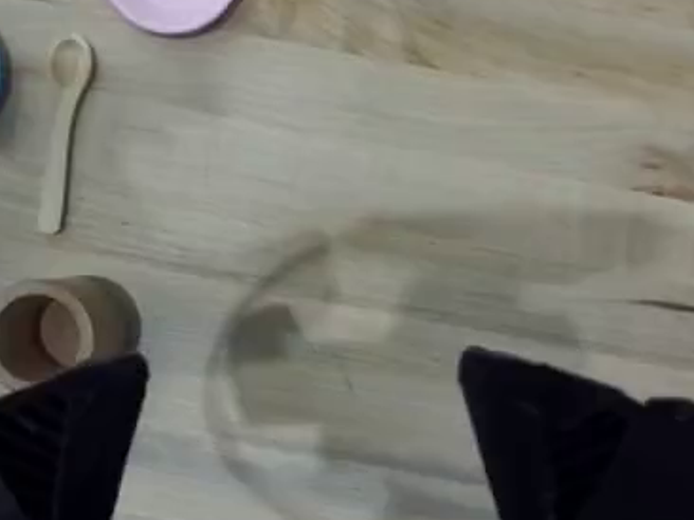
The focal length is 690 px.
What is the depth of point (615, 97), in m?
0.377
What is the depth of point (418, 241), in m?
0.387
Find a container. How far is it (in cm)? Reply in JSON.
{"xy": [57, 331], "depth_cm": 37.9}
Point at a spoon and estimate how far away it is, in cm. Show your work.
Position in the image: (61, 130)
Edge pixels: (60, 233), (75, 32)
Size in pixels = sqrt((75 - 60)**2 + (233 - 32)**2) = 202 px
Physical size ~ 11.1 cm
Distance from the camera = focal length * physical size / size in pixels = 690 * 11.1 / 202 = 37.9 cm
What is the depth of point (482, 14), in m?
0.376
